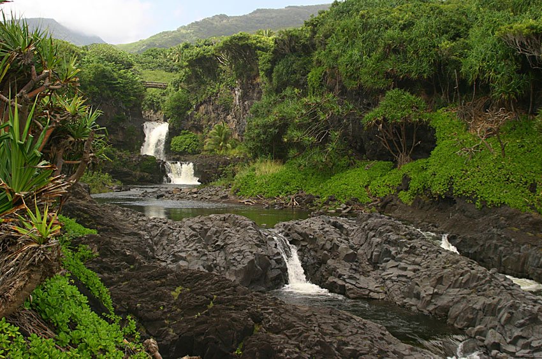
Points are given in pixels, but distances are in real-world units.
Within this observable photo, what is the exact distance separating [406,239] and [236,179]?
1876 cm

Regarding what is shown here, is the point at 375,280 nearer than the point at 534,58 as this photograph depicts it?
Yes

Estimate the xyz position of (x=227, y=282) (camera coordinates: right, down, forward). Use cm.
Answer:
(-89, 211, 844)

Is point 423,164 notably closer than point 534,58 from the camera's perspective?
No

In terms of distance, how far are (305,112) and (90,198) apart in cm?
1701

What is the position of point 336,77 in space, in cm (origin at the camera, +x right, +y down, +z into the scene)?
(467, -727, 2942)

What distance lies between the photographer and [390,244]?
13305mm

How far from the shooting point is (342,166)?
27.3m

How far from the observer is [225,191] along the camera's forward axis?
3006cm

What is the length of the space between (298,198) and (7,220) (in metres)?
22.0

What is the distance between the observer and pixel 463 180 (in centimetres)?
1816

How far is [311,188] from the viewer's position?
26.6 m

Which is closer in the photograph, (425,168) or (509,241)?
(509,241)

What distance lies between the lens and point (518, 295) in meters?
9.73

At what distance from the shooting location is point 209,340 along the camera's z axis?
250 inches

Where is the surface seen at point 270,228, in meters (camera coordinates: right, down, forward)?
(-0.01, 1.95, 16.22)

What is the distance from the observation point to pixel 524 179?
53.7 ft

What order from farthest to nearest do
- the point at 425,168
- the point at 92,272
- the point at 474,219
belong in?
the point at 425,168
the point at 474,219
the point at 92,272

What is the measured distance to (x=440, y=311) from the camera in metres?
9.98

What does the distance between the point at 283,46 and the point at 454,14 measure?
1394 centimetres

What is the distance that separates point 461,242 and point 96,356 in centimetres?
1369

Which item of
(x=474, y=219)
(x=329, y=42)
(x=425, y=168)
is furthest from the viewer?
(x=329, y=42)

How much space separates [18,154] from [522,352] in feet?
29.5
